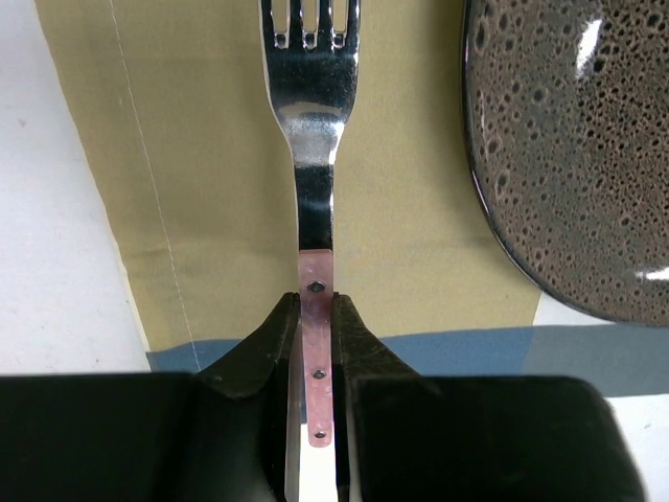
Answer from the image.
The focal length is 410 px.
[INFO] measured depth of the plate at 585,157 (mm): 145
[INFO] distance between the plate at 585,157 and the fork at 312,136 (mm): 101
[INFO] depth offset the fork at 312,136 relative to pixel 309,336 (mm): -22
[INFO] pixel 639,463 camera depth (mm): 283
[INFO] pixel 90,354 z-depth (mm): 189
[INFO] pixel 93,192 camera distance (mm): 147
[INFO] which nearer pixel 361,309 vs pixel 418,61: pixel 418,61
